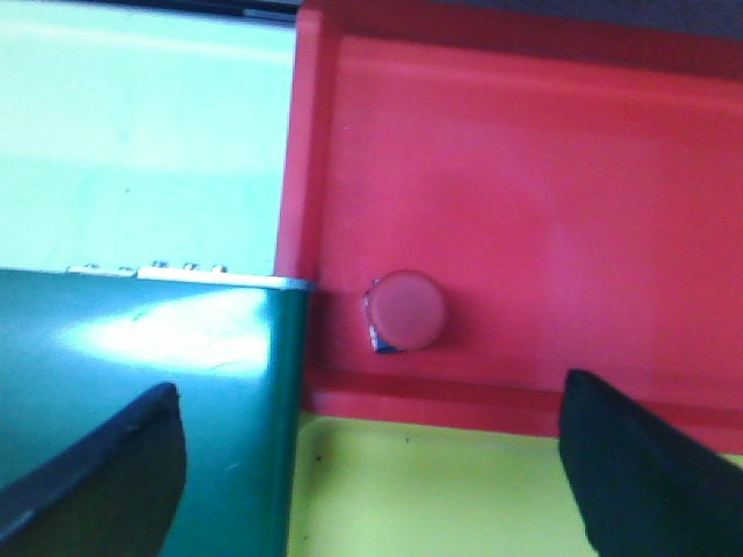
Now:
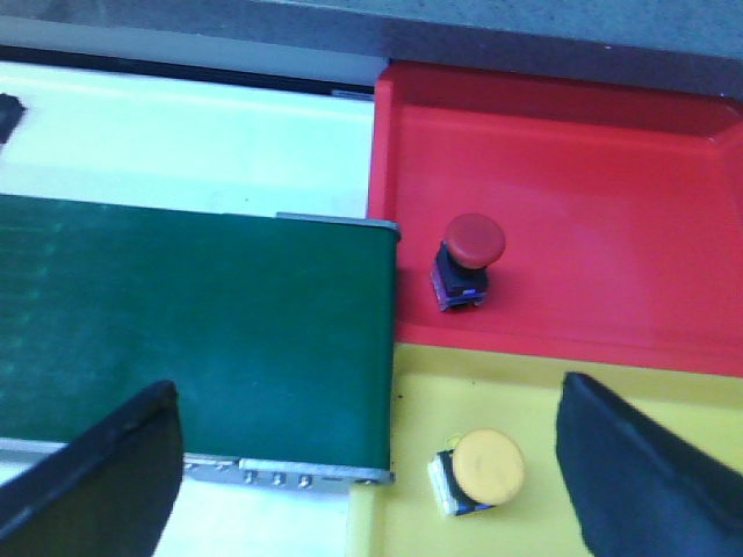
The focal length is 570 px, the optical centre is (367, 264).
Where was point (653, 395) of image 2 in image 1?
hidden
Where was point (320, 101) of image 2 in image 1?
[228, 29]
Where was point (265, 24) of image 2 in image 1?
out of view
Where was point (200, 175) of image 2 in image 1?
[62, 155]
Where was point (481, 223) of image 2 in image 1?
[416, 289]
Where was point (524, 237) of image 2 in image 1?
[488, 241]
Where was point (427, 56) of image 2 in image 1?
out of view
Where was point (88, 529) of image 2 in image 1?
on the gripper
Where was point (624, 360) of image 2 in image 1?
hidden
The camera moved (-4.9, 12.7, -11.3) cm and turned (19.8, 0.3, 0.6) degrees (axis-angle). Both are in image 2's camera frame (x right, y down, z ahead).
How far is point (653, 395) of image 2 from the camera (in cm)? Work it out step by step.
Same point in image 1: hidden, so can't triangulate
Depth by eye: about 39.0 cm
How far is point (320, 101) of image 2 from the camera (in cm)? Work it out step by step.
Same point in image 1: (228, 29)
Lens distortion: small
Without the rotation = (228, 29) rotated by (-19.8, -0.3, -0.6) degrees = (234, 239)
Shift in y = 239 - 101 = 138 px
Pixels from centre = 239 - 264 = -25 px
Depth = (focal length * move down - pixels from centre * move ahead) / shift = (570 * 12.7 - (-25) * (-11.3)) / 138 = (7239 - 282.5) / 138 = 6956.5 / 138 = 50.4 cm
